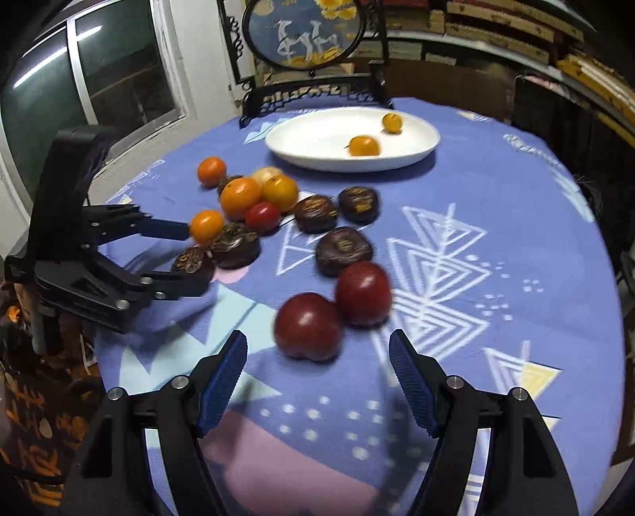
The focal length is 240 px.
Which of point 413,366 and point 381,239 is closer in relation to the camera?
point 413,366

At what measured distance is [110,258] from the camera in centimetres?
24.0

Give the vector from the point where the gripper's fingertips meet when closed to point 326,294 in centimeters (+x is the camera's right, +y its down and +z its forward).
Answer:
(0.4, -2.0, 4.3)

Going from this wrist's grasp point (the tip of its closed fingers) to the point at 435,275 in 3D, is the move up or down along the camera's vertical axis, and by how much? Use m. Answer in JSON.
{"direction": "up", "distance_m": 0.033}

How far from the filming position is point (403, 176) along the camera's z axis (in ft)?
0.869

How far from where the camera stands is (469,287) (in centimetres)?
15.8

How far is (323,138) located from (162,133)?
126.3cm

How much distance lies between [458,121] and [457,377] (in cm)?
59.2

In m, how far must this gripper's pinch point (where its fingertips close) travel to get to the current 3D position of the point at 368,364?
0.034

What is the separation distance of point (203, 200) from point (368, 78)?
0.520 meters

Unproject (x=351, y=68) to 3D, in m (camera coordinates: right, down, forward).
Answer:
(0.177, -1.092, 0.983)

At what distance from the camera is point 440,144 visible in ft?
1.071

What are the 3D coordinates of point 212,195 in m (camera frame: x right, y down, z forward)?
(-0.141, -0.099, 0.292)

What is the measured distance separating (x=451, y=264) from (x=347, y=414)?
5.34 inches

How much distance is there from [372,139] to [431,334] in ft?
0.754

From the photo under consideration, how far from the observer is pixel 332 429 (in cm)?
11.0

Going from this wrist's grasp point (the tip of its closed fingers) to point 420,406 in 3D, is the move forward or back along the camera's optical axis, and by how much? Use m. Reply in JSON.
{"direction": "back", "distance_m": 0.056}

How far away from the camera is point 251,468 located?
9.5 cm

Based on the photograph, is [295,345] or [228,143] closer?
[295,345]

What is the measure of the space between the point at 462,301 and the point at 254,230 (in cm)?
18.1

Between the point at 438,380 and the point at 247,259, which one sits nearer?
the point at 438,380

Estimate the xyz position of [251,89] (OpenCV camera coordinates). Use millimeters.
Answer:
(-178, -478, 500)

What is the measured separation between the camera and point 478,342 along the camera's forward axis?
0.130 m

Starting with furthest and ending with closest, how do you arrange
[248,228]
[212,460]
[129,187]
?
[129,187] → [248,228] → [212,460]

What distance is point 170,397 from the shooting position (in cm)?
6.1

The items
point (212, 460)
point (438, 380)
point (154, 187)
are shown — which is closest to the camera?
point (438, 380)

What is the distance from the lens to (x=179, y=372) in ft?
0.449
